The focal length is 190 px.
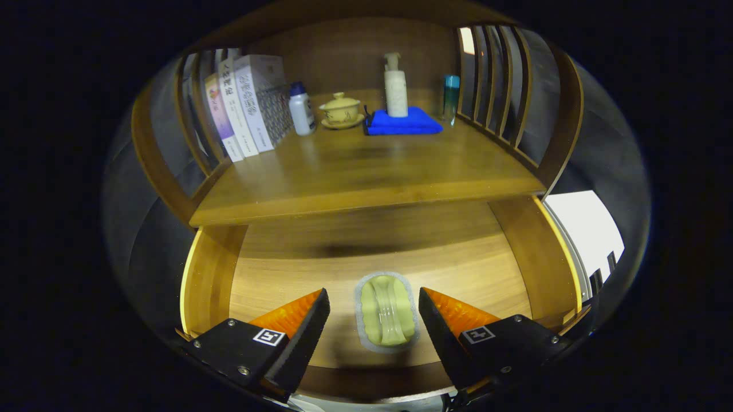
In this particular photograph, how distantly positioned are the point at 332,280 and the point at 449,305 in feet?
0.566

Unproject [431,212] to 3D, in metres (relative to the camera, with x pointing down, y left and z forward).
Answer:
(-0.002, -0.103, 0.310)

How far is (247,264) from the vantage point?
24.9 cm

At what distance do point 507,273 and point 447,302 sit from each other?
0.651ft

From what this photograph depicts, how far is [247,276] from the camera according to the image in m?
0.235

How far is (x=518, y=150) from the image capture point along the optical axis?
229 millimetres

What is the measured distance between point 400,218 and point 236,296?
0.310 metres

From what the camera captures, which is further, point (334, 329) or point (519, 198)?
point (519, 198)

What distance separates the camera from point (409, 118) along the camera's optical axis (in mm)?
318

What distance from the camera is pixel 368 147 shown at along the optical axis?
27.2 cm

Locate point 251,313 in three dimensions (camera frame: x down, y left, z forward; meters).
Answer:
(0.167, 0.176, 0.194)

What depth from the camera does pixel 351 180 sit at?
0.217 meters

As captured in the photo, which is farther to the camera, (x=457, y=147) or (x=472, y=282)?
(x=457, y=147)

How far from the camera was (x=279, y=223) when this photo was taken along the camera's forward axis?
0.306 metres

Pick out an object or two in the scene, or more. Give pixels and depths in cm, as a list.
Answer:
- pulled-out drawer (274, 268): 24.7 cm
- green soap dish (387, 309): 18.1 cm

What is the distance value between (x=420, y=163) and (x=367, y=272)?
0.597 feet

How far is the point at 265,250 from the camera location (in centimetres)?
26.8

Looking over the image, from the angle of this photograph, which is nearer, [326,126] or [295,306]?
[295,306]
